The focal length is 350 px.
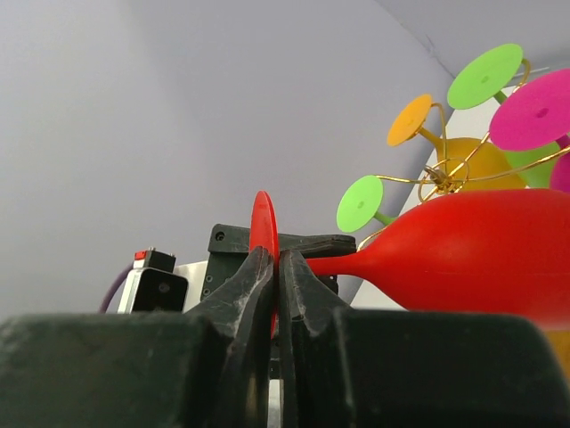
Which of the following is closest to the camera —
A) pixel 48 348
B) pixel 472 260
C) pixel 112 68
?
pixel 48 348

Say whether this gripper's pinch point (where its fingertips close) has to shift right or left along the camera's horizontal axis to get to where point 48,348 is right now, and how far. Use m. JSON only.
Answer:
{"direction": "left", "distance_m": 0.019}

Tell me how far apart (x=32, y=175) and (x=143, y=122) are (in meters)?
0.221

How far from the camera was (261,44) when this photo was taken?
732 mm

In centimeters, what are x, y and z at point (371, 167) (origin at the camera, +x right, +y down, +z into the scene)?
(22.2, -11.0, 87.1)

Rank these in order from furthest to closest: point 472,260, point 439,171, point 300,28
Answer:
point 300,28 → point 439,171 → point 472,260

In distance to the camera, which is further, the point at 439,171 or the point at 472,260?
the point at 439,171

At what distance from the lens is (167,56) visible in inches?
26.69

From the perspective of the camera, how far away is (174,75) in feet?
2.252

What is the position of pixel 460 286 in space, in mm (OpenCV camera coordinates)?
(66, 28, 130)

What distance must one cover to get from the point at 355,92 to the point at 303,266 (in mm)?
785

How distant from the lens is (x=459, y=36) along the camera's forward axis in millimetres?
779

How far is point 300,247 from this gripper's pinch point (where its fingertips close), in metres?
0.059

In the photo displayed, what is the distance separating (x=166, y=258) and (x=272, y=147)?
1.756ft

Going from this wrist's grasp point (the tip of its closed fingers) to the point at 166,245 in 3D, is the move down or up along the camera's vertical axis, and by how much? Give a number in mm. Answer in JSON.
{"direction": "down", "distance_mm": 53}

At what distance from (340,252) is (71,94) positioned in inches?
25.81

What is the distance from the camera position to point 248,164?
76.2 centimetres

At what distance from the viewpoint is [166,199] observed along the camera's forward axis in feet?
2.350

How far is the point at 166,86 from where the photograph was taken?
26.96 inches

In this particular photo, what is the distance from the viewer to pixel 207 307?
82 millimetres

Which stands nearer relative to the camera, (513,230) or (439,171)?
(513,230)

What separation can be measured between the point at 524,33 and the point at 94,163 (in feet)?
2.891

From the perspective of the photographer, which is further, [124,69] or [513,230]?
[124,69]

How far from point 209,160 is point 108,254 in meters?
0.278

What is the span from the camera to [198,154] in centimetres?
72.4

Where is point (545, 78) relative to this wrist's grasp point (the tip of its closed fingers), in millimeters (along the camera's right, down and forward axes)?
(212, -125, 127)

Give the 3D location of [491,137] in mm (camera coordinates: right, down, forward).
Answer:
(174, -62, 290)
